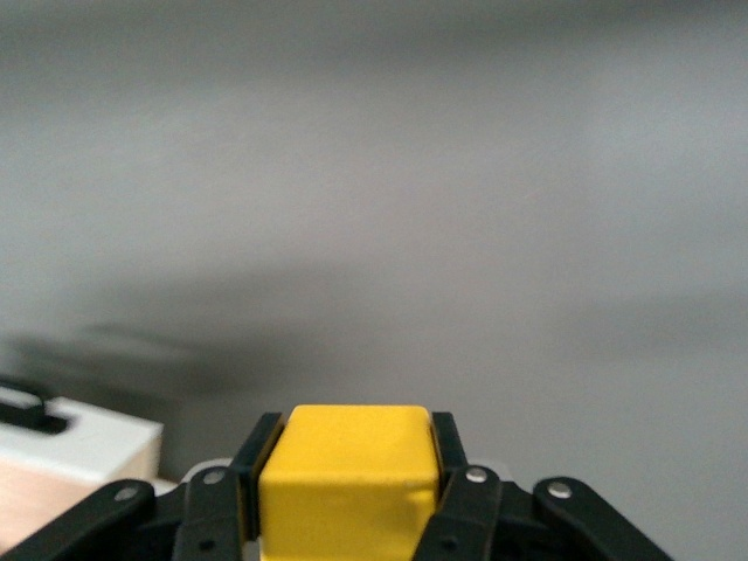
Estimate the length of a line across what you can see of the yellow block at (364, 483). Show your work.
True span ≈ 4.6 cm
Opposite edges: (260, 483), (437, 483)
Span in pixels = 437 − 260 = 177 px
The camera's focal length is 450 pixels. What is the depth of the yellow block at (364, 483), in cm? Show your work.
Distance = focal length × true span / span in pixels = 450 × 4.6 / 177 = 11.7 cm
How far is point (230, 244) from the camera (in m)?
0.488
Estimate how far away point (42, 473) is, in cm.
36.1
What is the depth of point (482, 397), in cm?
50.5
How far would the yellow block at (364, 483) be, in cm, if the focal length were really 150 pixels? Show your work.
Distance = focal length × true span / span in pixels = 150 × 4.6 / 177 = 3.9 cm
